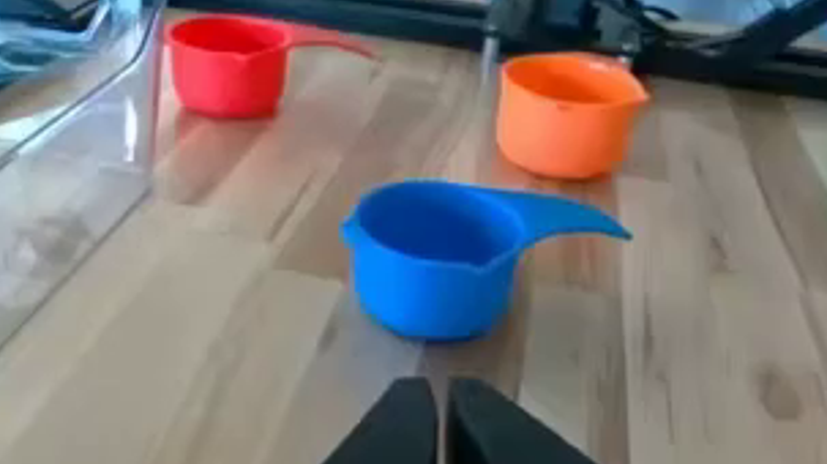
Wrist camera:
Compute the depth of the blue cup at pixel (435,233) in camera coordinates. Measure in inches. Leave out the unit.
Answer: 16.6
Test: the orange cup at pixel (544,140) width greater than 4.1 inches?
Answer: Nope.
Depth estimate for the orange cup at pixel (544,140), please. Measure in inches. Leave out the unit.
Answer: 20.2
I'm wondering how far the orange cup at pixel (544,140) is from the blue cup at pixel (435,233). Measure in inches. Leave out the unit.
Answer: 5.0
